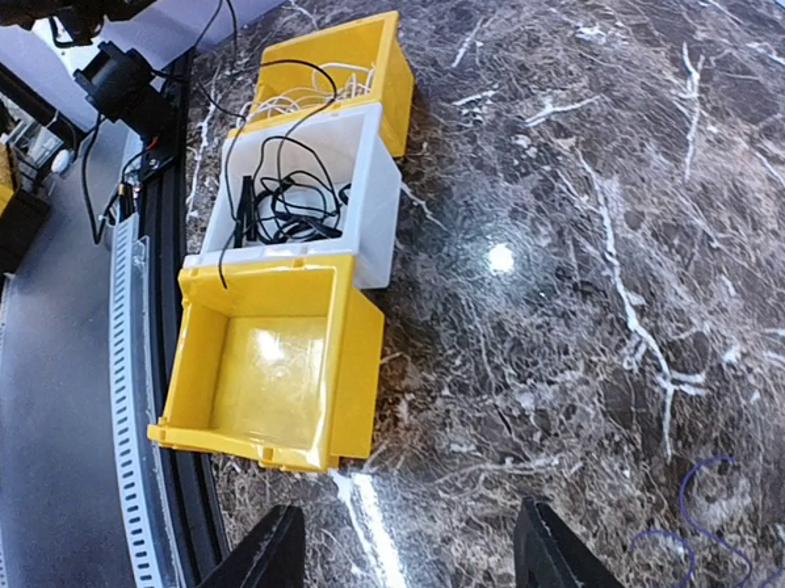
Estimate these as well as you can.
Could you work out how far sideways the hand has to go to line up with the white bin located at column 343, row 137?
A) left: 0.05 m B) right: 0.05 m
A

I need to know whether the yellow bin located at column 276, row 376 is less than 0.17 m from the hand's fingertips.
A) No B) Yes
A

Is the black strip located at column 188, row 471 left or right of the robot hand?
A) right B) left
B

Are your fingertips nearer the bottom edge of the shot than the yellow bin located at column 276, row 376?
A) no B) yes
B

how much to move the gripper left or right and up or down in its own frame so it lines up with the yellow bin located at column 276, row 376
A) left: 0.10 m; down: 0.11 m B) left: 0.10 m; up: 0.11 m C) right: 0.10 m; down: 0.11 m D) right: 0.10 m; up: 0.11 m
A

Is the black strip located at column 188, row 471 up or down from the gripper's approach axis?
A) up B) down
B

